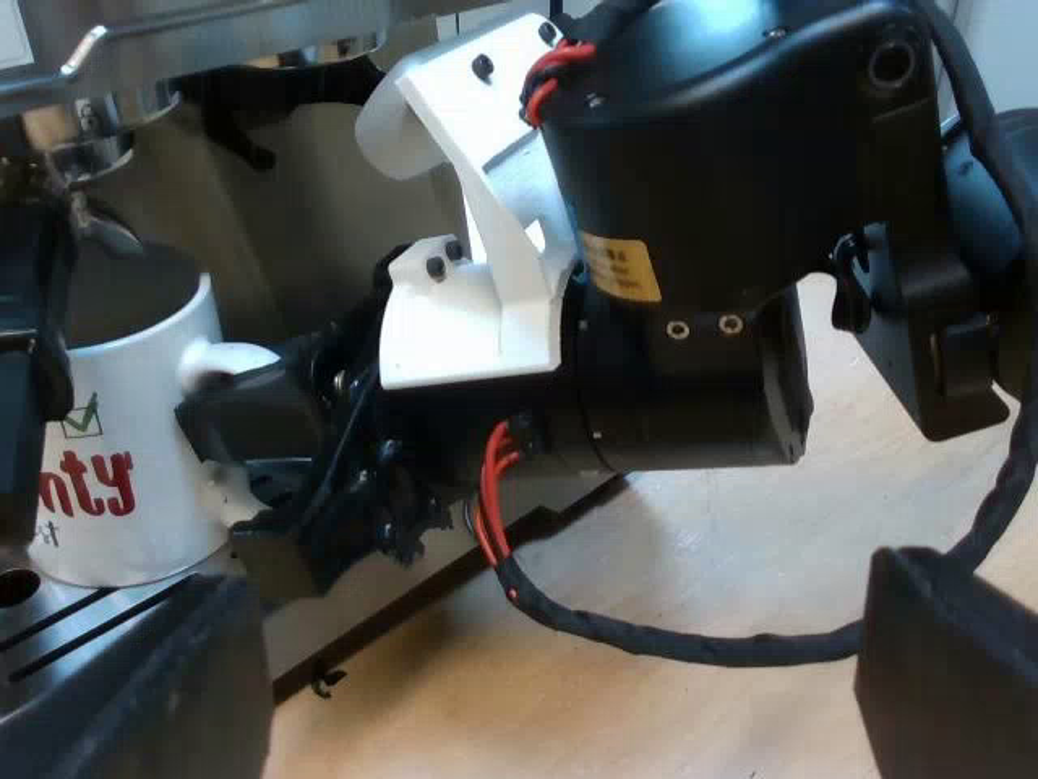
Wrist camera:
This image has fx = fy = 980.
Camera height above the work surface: 12 inches
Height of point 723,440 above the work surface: 6 inches
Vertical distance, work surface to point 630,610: 0 inches
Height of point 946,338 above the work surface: 8 inches
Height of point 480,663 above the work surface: 0 inches
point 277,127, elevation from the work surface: 6 inches
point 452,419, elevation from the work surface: 6 inches
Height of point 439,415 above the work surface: 6 inches
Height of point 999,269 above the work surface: 9 inches
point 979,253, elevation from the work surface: 9 inches
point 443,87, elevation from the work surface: 9 inches
